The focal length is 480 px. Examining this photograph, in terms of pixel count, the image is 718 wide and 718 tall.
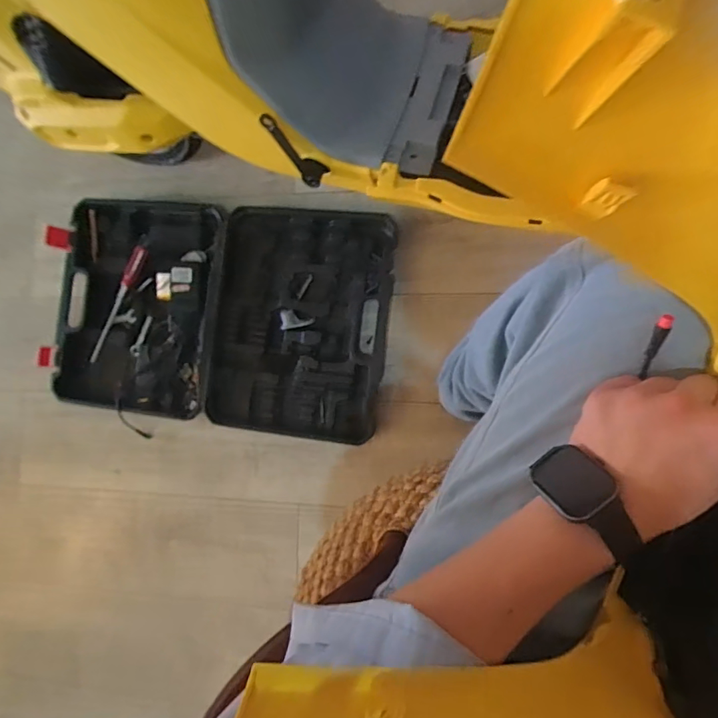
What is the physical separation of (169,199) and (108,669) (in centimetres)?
99.3

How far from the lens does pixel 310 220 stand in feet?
2.896

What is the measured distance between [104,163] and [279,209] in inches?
14.12

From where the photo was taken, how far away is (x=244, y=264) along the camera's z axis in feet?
2.930

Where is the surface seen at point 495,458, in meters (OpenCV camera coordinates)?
(0.107, 0.078, 0.377)

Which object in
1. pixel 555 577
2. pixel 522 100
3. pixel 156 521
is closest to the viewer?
pixel 522 100

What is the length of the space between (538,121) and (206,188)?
863mm

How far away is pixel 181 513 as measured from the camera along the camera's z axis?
915mm

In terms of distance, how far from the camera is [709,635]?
30.4cm

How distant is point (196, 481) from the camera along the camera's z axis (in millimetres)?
894

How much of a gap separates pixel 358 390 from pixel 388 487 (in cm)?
27.9

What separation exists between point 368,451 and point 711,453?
62.9 cm

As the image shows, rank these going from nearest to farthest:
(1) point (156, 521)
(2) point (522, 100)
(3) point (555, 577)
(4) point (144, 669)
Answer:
(2) point (522, 100)
(3) point (555, 577)
(1) point (156, 521)
(4) point (144, 669)

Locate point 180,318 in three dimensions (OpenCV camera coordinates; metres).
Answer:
(-0.334, -0.075, 0.900)

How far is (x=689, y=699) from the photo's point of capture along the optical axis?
0.305 metres

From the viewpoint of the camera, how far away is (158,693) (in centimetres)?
107.9

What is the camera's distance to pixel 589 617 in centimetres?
32.8

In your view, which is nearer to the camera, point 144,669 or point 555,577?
point 555,577

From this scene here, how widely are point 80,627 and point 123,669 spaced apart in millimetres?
161

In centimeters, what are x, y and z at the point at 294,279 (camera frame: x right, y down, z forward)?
(-11.9, -14.6, 88.0)

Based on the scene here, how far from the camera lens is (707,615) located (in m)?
0.306
